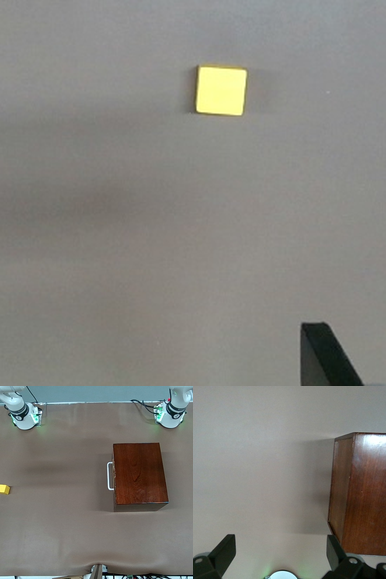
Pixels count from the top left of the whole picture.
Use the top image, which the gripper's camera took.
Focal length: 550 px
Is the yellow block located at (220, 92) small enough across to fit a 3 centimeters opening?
no
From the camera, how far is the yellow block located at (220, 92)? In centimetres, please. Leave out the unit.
58.2
